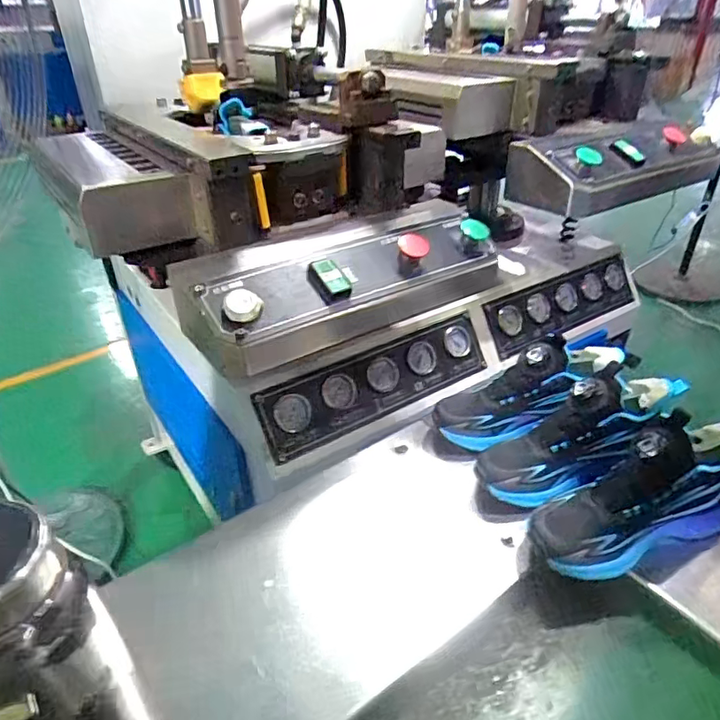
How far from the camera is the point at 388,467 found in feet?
2.17

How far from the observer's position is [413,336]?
878 millimetres

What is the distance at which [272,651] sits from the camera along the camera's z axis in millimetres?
478

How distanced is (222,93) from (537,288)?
2.092 feet

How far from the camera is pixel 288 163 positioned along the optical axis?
2.241 feet

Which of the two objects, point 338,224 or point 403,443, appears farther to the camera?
point 338,224

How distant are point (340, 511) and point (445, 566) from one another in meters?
0.13

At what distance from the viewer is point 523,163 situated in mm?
853

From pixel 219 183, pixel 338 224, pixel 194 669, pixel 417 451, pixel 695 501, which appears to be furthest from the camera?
pixel 338 224

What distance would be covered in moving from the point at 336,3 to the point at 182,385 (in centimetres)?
85.2

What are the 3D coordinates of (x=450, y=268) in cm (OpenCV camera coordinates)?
(11.8, -11.9, 70.0)

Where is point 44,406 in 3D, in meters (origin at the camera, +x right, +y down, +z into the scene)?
(-1.044, 0.154, 1.782)

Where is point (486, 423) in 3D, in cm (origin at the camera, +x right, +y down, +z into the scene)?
(15.3, 7.6, 65.1)

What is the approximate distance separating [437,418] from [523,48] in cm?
80.3

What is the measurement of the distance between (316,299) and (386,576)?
1.040ft

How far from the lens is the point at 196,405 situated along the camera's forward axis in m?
1.11

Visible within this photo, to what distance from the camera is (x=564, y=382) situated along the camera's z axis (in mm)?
637

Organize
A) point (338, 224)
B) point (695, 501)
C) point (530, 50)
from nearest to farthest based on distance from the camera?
1. point (695, 501)
2. point (338, 224)
3. point (530, 50)

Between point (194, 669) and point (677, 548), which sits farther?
point (677, 548)

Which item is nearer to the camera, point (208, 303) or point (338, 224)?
point (208, 303)

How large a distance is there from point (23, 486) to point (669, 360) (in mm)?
2242

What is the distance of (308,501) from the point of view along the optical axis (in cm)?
60.7

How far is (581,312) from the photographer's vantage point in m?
1.06
